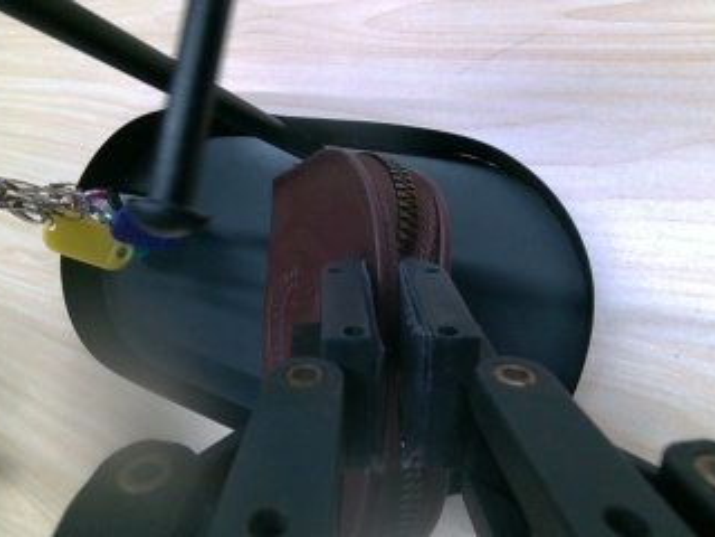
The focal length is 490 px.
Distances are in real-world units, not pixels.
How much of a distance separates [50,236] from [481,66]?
0.714 ft

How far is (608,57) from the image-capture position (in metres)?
0.207

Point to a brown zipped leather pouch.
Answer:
[334, 236]

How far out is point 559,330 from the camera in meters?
0.202

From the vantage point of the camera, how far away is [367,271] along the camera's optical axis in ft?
0.362

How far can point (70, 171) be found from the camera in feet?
1.129

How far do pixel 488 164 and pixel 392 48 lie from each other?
3.27 inches

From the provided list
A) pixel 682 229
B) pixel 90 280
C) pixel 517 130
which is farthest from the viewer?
pixel 90 280

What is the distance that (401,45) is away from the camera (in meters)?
0.246

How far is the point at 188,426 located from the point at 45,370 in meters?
0.136

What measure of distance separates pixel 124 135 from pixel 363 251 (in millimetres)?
229

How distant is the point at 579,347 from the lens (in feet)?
0.652

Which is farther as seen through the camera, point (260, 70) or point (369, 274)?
point (260, 70)

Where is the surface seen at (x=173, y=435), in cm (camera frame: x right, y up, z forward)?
(-10.8, -9.8, 27.9)

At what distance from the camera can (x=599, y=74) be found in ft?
0.681

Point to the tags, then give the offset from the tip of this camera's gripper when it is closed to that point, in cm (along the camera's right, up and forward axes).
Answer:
(92, 236), offset (-13.5, 2.2, 12.1)

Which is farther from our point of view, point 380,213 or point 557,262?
point 557,262

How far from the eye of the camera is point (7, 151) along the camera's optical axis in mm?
379

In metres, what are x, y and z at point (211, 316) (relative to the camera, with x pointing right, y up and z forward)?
(-0.084, -0.028, 0.276)
